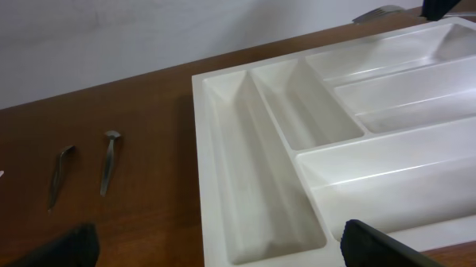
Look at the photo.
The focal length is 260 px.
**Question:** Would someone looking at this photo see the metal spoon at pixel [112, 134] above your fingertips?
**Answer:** Yes.

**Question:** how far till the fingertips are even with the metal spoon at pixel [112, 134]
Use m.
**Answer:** About 0.317 meters along the axis.

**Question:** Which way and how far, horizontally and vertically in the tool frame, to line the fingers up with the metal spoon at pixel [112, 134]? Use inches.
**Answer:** Go 7.1 inches to the left and 4.0 inches down.

